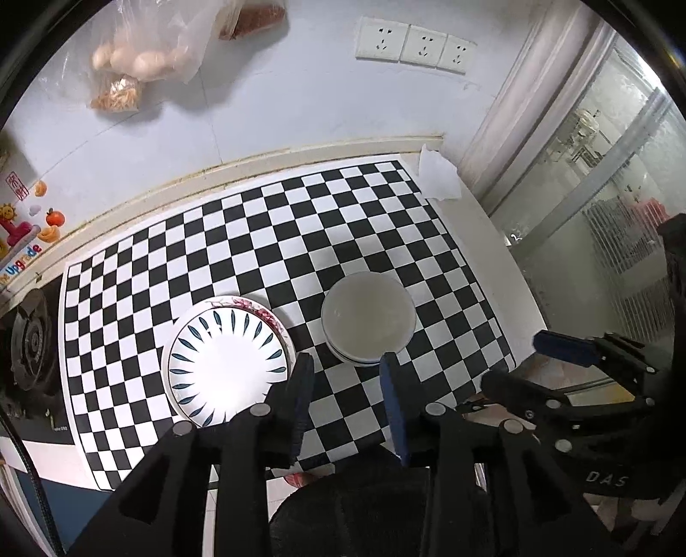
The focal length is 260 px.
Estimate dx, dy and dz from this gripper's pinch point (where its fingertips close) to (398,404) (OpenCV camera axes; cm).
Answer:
(1.8, 0.4, -5.0)

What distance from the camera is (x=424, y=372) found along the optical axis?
374mm

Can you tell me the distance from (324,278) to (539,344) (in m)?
0.326

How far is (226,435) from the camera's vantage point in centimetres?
6.3

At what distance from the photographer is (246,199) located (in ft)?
1.532

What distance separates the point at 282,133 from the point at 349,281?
345 millimetres

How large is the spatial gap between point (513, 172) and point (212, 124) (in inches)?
25.56

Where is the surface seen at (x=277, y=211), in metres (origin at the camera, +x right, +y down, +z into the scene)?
(-0.126, -0.148, 0.462)

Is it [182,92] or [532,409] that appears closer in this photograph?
[532,409]

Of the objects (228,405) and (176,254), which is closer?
(228,405)

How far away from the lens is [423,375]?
373 mm

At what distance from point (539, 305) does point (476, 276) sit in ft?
0.881

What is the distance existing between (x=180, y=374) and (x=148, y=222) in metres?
0.341

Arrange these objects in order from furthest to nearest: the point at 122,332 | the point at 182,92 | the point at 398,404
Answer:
1. the point at 122,332
2. the point at 182,92
3. the point at 398,404

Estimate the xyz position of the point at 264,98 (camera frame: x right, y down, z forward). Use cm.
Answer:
(-13.8, -33.0, 34.6)

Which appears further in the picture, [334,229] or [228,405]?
[334,229]

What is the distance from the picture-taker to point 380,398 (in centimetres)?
35.4

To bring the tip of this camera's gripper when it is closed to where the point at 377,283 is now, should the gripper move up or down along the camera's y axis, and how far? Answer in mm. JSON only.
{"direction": "up", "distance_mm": 43}

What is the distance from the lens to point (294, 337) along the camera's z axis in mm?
376

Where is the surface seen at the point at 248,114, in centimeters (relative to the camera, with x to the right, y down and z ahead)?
(-17.0, -31.1, 36.5)

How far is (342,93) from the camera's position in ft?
1.272

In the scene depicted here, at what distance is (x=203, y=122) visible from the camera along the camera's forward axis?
0.337m

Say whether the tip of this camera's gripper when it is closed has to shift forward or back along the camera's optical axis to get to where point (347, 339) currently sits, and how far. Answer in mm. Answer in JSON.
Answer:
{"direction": "forward", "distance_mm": 158}

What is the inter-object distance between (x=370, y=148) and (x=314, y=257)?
30.8cm

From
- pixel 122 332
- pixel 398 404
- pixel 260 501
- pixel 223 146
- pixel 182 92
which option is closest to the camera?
pixel 260 501

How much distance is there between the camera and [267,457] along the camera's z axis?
0.063m

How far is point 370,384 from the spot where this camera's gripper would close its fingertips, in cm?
25.5
